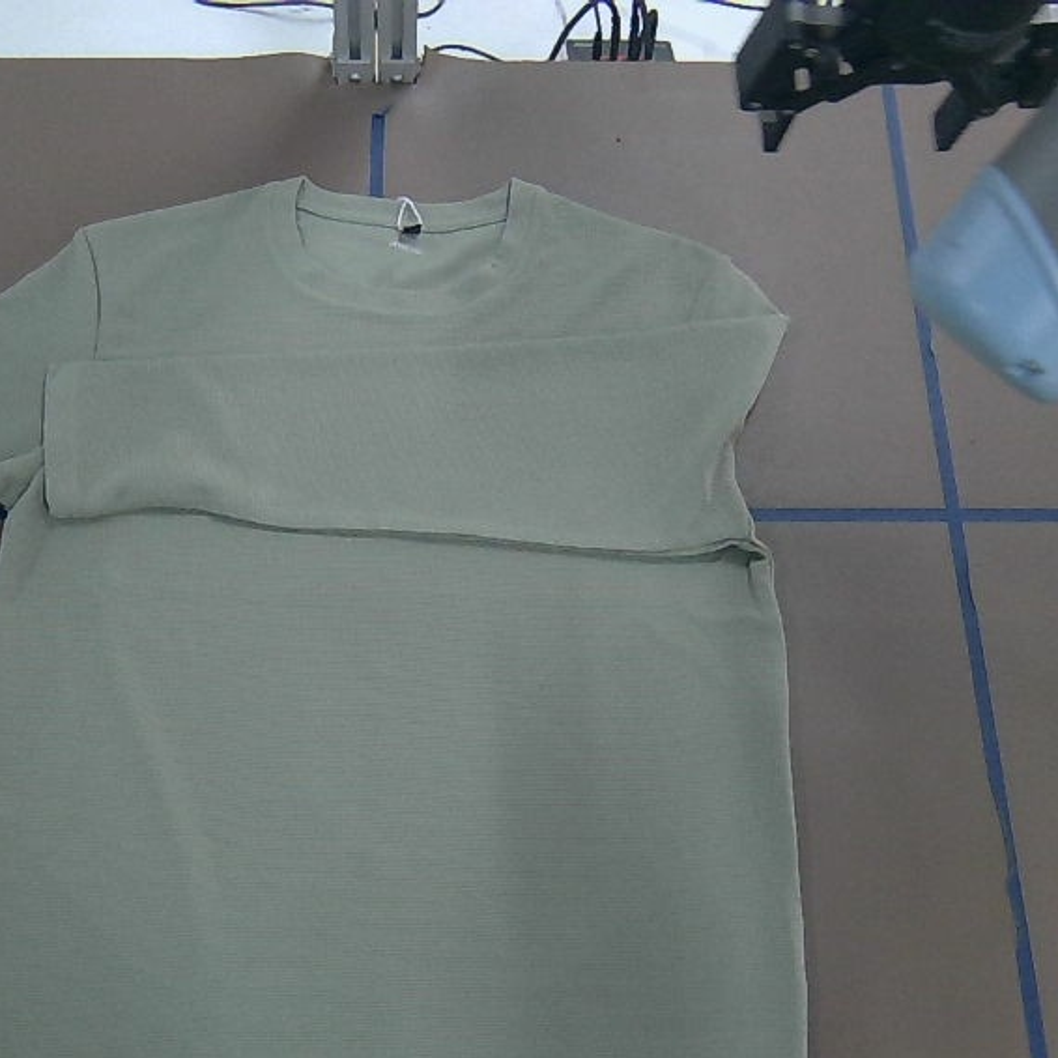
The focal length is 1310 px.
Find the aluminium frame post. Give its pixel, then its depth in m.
(374, 43), 0.989 m
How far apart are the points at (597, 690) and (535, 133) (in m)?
0.465
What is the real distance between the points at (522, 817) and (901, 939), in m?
0.241
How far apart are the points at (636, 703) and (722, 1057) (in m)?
0.225
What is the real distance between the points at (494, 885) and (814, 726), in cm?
23.6
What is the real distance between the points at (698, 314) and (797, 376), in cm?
8.4
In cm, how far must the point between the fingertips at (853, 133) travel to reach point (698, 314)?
26.1
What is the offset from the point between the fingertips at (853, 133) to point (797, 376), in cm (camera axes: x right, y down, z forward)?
4.6, 7.0, 25.4
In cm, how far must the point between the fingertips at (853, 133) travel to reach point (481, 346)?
31.8
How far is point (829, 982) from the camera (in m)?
0.793
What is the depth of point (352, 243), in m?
0.976
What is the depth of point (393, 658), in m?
0.859
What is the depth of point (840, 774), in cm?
83.6
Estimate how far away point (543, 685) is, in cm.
85.4
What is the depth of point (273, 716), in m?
0.847
